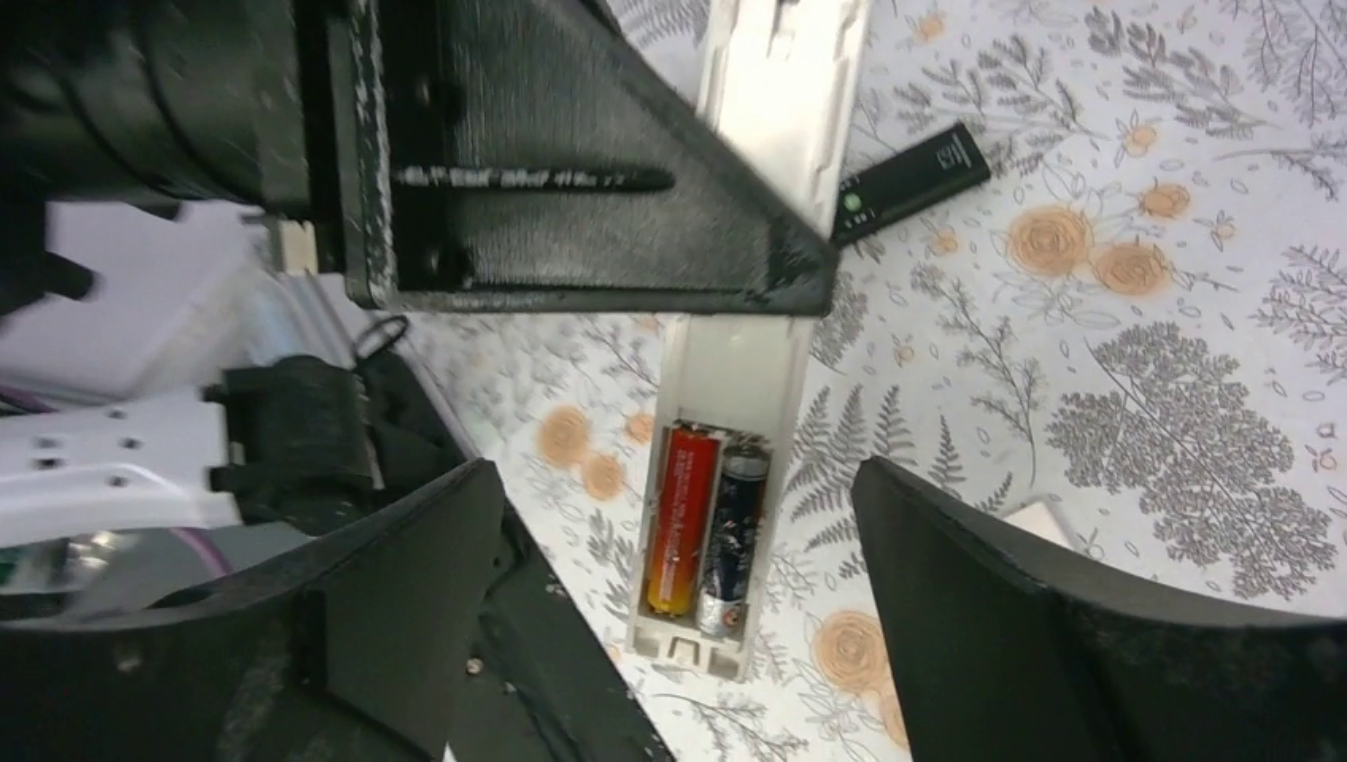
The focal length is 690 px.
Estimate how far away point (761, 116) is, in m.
0.127
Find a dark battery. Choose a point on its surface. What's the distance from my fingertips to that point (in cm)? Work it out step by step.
Where the fingertips would meet: pixel (676, 473), depth ≈ 14.9 cm
Dark battery: pixel (745, 461), depth ≈ 14.5 cm
Ahead = object depth − fingertip depth = 14.5 − 14.9 = -0.4 cm
Right of the fingertips ≈ 1.5 cm
Down from the fingertips ≈ -0.3 cm
Distance = √(ahead² + right² + down²) = √((-0.4)² + 1.5² + (-0.3)²) = 1.6 cm
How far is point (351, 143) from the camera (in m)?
0.118
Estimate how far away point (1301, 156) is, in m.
0.325
